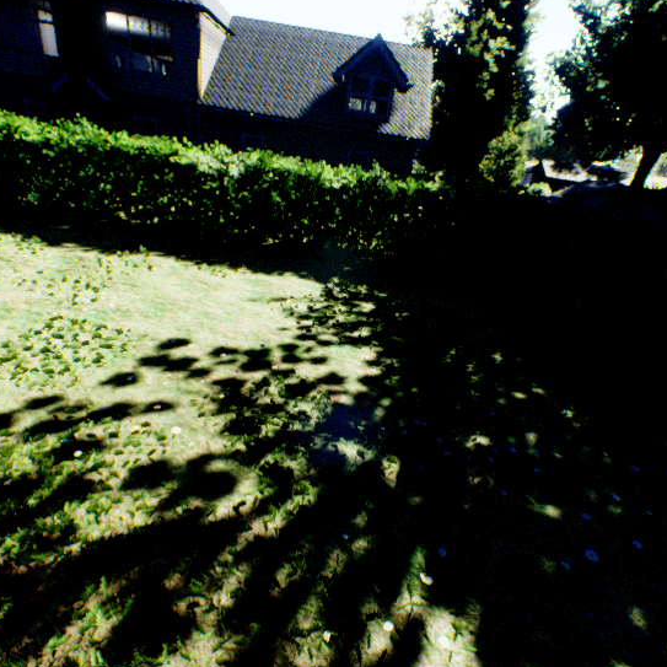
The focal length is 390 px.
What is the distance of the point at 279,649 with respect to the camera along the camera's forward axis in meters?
2.48

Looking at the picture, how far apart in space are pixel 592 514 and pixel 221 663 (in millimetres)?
3615

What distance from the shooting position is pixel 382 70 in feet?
56.8

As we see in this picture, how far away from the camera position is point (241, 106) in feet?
58.8

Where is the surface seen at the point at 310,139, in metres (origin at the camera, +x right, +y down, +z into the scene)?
(-1.10, -9.01, 18.42)

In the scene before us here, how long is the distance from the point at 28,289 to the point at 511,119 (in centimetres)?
5590

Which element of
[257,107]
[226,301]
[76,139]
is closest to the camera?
[226,301]

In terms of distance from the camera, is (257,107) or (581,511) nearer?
(581,511)

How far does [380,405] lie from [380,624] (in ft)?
8.54

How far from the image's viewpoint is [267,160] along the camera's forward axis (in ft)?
32.4

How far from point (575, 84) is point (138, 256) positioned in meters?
64.8

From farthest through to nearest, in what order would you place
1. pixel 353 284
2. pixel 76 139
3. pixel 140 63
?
pixel 140 63
pixel 76 139
pixel 353 284

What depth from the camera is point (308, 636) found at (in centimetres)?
260

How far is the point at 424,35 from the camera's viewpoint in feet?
140

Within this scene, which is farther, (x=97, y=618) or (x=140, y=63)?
(x=140, y=63)

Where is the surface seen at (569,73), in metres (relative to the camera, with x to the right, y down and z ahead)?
(30.86, -34.06, 51.60)

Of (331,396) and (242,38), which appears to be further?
(242,38)

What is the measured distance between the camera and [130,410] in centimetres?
444

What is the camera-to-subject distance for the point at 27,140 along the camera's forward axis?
9.49 meters

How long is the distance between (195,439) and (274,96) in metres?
18.7

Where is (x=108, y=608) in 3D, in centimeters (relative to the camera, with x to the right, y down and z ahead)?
(-150, 183, 261)

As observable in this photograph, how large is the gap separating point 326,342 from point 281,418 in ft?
7.21

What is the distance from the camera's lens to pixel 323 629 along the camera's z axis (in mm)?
2651
